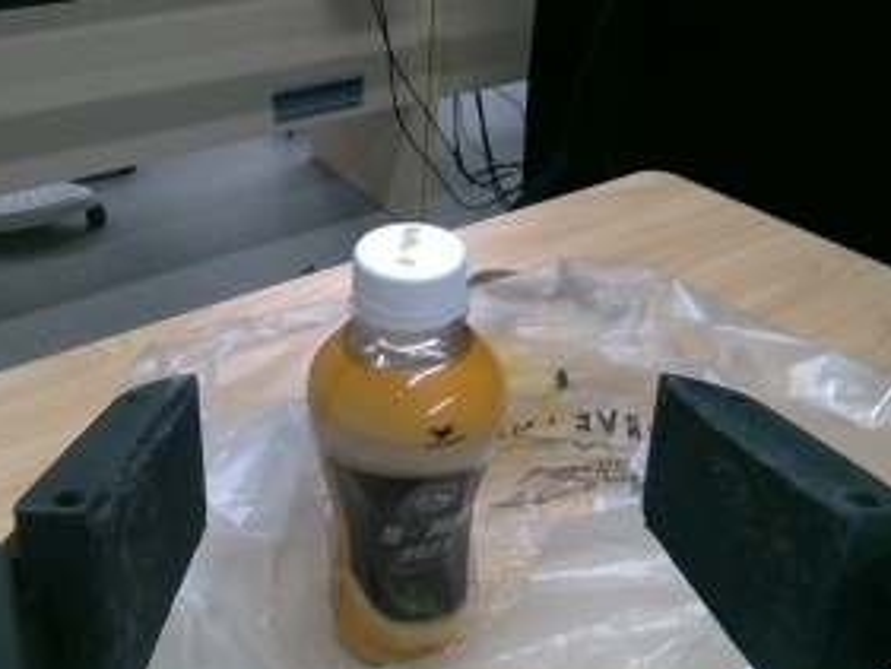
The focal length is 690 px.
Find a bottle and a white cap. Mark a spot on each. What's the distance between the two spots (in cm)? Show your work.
Bottle: at (404, 388), depth ≈ 18.1 cm
White cap: at (410, 277), depth ≈ 16.7 cm
Offset across the image ≈ 2.7 cm
Depth offset = 18.1 - 16.7 = 1.4 cm
Total distance = √(offset across the image² + depth offset²) = √(2.7² + 1.4²) = 3.0 cm
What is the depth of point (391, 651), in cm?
25.0
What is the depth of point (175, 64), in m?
1.266
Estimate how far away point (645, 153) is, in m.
1.518
